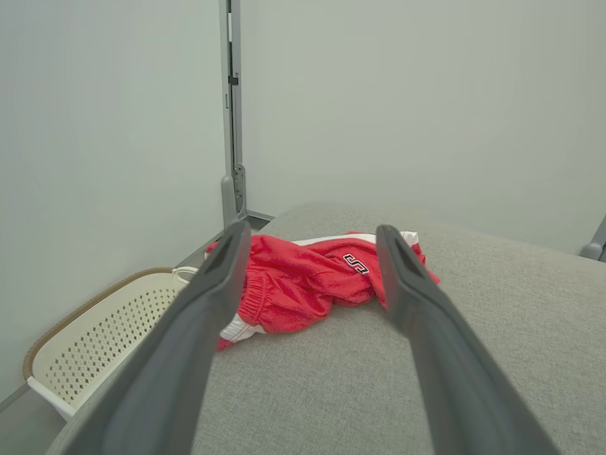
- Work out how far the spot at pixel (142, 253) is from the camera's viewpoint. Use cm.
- 68.0 cm
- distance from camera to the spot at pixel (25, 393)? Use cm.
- 51.0 cm
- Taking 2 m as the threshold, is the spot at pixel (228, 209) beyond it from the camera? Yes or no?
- no
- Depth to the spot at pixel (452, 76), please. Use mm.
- 694 mm
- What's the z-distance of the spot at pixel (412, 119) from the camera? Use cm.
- 76.4 cm
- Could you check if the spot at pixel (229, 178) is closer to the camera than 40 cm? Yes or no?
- no
